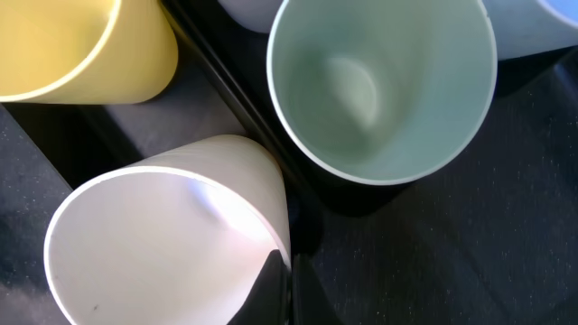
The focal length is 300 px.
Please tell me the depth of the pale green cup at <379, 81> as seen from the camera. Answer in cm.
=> ~15.1cm
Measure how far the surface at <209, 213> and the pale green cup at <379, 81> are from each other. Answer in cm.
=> ~11.1cm
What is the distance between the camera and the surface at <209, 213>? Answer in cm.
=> ~15.7cm
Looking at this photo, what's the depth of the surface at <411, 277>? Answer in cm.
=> ~18.3cm
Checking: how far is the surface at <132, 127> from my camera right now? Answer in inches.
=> ~6.7in
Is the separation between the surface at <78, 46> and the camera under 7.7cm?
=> Nope
